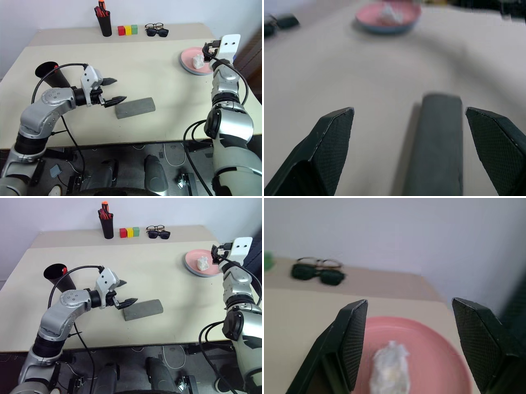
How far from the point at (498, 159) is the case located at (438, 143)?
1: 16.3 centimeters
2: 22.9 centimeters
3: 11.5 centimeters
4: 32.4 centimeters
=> 3: 11.5 centimeters
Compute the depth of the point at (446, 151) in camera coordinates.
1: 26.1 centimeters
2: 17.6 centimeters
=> 2: 17.6 centimeters
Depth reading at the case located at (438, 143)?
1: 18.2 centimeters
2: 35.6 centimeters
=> 1: 18.2 centimeters
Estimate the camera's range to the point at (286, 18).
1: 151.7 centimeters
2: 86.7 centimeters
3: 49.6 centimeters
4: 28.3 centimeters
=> 3: 49.6 centimeters
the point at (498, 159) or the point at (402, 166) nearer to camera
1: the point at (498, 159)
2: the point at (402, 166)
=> 1: the point at (498, 159)
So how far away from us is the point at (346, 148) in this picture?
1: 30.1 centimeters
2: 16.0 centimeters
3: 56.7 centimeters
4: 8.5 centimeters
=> 4: 8.5 centimeters
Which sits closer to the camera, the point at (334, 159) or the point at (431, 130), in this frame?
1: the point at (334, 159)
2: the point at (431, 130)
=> 1: the point at (334, 159)
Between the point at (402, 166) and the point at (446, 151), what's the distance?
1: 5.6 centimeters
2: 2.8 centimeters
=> 1: 5.6 centimeters
